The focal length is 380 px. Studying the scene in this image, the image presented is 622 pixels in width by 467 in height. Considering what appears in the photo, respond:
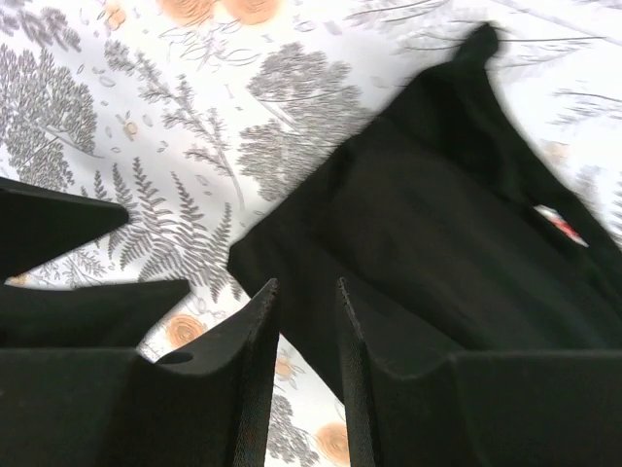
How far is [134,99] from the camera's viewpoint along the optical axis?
24.4cm

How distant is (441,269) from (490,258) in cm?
2.5

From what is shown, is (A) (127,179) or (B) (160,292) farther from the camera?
(A) (127,179)

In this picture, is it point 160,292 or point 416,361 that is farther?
point 160,292

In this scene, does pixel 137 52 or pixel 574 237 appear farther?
pixel 137 52

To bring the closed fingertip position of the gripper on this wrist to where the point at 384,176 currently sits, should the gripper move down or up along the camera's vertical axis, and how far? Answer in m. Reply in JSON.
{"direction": "up", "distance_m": 0.048}

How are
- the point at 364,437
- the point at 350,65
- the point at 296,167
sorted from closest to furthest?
the point at 364,437
the point at 350,65
the point at 296,167

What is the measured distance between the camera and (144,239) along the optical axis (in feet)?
0.92

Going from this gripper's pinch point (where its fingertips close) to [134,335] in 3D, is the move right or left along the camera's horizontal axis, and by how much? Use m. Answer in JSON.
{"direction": "left", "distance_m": 0.080}

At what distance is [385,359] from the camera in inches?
2.90

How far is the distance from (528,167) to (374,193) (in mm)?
78

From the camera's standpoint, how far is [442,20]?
0.18 metres

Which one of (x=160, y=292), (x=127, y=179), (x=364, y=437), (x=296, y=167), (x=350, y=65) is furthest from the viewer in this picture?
(x=127, y=179)

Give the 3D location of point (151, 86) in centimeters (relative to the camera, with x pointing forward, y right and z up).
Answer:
(23.8, -10.0, 9.5)

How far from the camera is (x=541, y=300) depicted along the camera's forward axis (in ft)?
0.60

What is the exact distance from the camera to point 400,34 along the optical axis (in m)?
0.19

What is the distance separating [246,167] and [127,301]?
0.365ft

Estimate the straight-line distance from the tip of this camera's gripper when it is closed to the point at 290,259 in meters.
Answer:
0.07

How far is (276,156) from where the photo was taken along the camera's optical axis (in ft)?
0.76

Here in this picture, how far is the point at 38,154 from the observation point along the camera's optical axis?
28.1 cm

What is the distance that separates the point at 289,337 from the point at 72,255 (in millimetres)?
199

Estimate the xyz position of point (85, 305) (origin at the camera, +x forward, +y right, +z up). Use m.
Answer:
(0.142, -0.085, -0.025)

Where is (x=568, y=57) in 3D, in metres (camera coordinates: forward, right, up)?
(0.175, 0.119, 0.084)

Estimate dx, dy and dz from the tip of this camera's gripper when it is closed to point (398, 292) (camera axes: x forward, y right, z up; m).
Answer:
(0.044, 0.046, -0.008)

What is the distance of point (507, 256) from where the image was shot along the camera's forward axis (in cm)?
18.5

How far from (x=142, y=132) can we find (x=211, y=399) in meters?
0.24

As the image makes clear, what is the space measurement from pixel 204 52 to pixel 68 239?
131 mm
